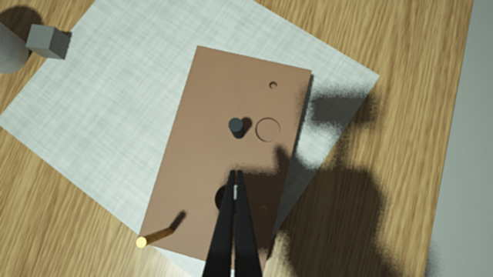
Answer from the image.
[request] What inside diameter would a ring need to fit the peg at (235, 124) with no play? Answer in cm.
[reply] Around 1.2 centimeters.
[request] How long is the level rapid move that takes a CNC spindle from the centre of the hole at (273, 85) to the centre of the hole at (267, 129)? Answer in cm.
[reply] Around 4.3 centimeters.
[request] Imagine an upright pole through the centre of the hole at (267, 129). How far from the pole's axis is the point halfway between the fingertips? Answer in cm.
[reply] Around 5.0 centimeters.
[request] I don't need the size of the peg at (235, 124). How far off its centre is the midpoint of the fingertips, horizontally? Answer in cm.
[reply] Around 4.6 centimeters.
